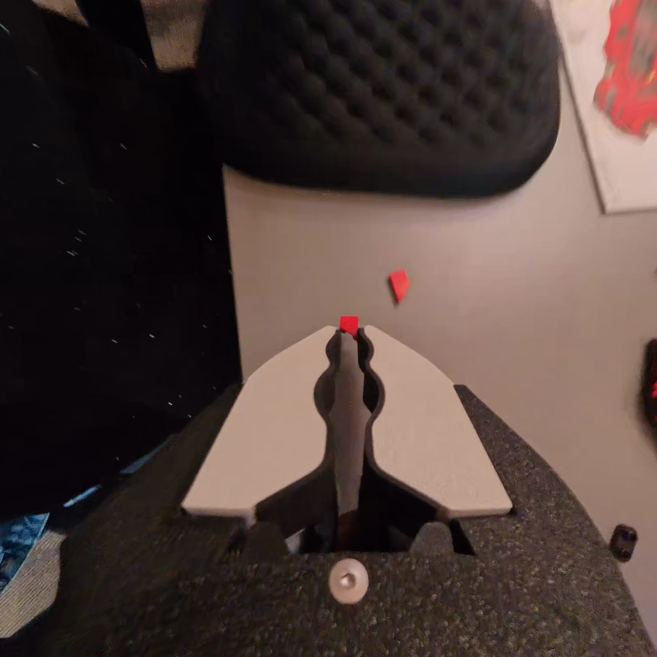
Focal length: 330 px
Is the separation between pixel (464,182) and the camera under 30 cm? Yes
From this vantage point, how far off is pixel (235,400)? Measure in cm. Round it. Roughly 9 cm
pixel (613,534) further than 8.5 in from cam No
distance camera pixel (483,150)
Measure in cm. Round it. Roughly 16 cm
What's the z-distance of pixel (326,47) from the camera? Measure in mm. Roughly 171 mm
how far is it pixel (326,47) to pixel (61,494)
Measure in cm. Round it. Roughly 31 cm
